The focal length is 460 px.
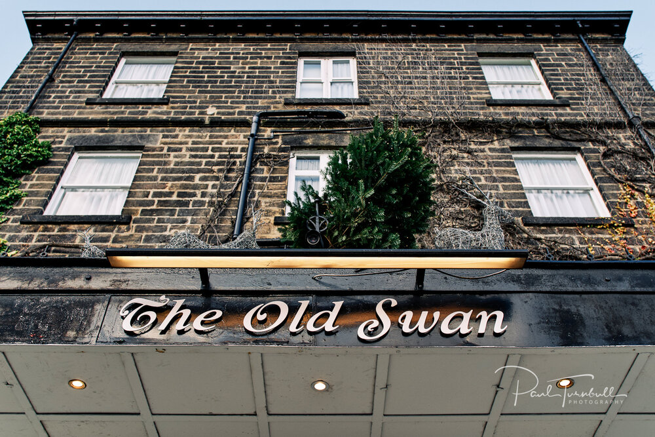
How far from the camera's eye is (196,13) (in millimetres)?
12484

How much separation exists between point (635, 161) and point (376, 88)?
228 inches

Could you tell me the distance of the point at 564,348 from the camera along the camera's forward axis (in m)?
4.95

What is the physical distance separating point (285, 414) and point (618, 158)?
8.64 meters

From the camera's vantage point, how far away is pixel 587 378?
5.20 m

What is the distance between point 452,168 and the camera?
31.4 ft

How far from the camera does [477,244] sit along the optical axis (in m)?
6.84

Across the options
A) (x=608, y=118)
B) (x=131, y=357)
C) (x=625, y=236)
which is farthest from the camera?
(x=608, y=118)

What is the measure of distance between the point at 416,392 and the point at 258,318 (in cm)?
200

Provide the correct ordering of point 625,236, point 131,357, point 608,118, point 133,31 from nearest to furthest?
point 131,357
point 625,236
point 608,118
point 133,31

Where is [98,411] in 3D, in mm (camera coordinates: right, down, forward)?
(-2644, 2224, 5309)

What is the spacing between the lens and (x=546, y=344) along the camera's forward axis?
4.95 metres

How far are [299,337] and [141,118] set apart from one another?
289 inches

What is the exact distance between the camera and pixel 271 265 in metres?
4.99

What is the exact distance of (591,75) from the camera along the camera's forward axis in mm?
11477

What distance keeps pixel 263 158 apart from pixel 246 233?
9.52 feet

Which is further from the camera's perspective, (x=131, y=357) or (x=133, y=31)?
(x=133, y=31)

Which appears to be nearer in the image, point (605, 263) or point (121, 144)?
point (605, 263)

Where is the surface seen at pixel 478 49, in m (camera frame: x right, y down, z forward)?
(4.01, -4.49, 12.21)

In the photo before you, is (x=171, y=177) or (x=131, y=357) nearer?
(x=131, y=357)

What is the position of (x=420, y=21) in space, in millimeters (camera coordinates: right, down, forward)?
(2530, -5382, 12547)

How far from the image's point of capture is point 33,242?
8172mm

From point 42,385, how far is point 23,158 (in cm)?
594
